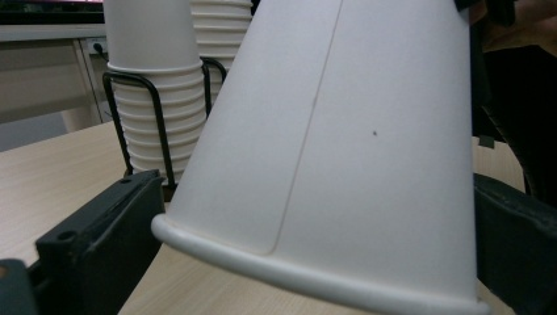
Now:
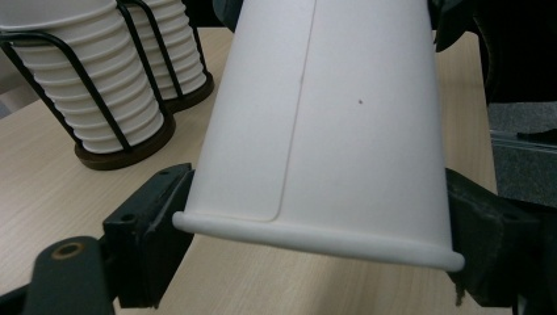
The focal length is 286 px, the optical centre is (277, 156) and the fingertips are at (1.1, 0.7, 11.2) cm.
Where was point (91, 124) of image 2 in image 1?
[148, 156]
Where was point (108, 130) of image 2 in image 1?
[161, 165]
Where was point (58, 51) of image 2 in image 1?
[146, 92]
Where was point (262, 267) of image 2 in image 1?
out of view
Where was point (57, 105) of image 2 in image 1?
[125, 134]
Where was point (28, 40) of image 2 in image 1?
[126, 79]
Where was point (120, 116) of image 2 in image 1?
[175, 155]
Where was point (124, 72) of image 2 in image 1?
[190, 119]
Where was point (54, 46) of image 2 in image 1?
[145, 88]
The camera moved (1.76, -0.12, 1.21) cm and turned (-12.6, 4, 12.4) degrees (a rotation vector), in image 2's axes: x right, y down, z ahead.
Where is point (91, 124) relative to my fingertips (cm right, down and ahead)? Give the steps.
In image 1: (148, 156)
Lens distortion: small, but the shift is too small to rely on once the turn is undone
Estimated depth ≈ 24.3 cm
Right of the camera ≈ -16.0 cm
Down from the camera ≈ -2.8 cm
From the fingertips = (right, down, depth) - fingertips = (-16.0, -2.8, 24.3) - (1.1, 0.7, 11.2) = (-17.1, -3.5, 13.1) cm
Would the fingertips close on that exact spot? no
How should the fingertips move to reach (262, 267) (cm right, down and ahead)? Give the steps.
In image 1: out of view, so can't triangulate
Estimated depth ≈ 18.2 cm
Right of the camera = (x - centre x) * depth / focal length = (262 - 277) * 18.2 / 286 = -1.0 cm
Down from the camera = (y - centre y) * depth / focal length = (267 - 156) * 18.2 / 286 = 7.1 cm
From the fingertips = (right, down, depth) - fingertips = (-1.0, 7.1, 18.2) - (1.1, 0.7, 11.2) = (-2.1, 6.4, 7.0) cm
Would the fingertips close on that exact spot? no
